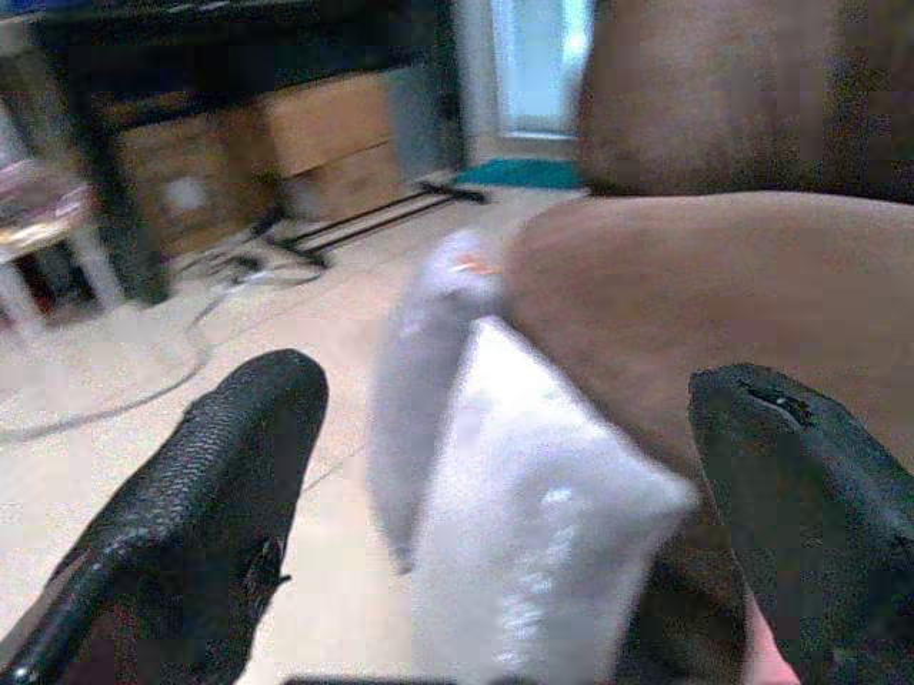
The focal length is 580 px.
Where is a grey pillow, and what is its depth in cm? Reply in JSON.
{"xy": [454, 291], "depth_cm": 61.9}
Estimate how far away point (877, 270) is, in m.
0.480
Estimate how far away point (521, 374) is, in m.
0.485
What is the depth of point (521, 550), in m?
0.390
